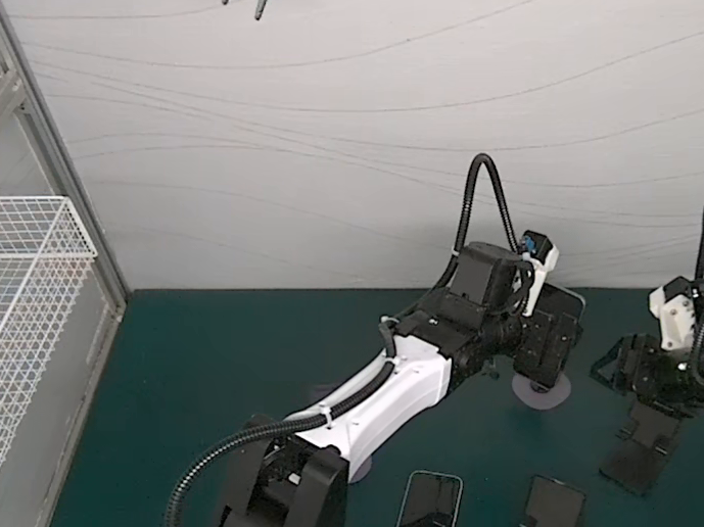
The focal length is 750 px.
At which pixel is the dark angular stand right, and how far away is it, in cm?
(637, 462), 102.0 cm
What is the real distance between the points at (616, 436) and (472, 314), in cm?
34.7
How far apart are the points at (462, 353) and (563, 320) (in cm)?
19.4
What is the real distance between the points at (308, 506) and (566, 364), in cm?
41.9
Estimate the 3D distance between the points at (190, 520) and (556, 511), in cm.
47.7
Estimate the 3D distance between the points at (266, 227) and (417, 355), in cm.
55.2
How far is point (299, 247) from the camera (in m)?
1.199
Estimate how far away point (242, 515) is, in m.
0.588
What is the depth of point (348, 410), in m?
0.612
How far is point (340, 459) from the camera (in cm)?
57.1
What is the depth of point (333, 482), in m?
0.552
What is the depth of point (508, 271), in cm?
76.9
